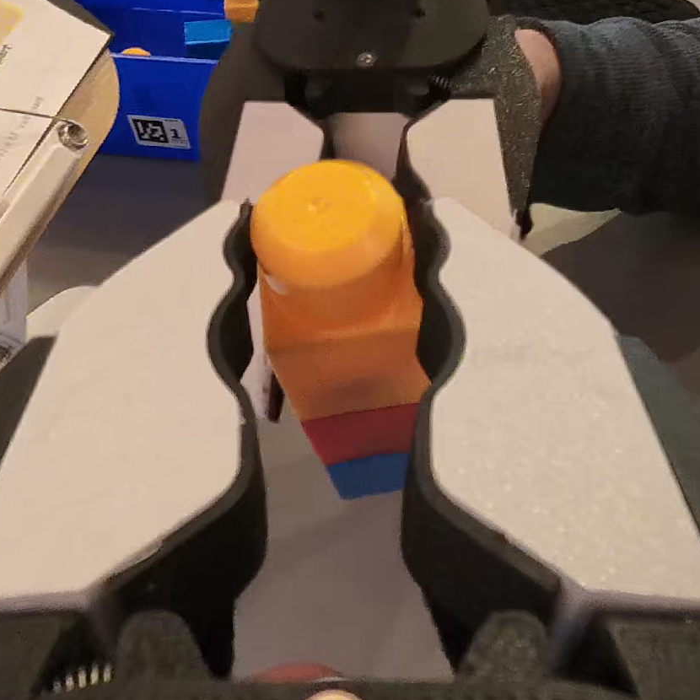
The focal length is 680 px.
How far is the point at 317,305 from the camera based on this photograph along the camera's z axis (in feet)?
0.388

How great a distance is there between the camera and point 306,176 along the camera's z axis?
117 mm

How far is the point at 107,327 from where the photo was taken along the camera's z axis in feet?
0.306

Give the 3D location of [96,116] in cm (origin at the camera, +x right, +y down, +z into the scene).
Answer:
(-11.5, -10.7, 29.3)

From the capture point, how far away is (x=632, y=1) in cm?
56.7

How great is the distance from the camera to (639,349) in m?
0.092

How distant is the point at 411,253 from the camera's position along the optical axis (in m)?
0.127

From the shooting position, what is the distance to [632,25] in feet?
1.166

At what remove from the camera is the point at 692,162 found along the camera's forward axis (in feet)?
1.269

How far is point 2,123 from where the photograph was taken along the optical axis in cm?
25.0
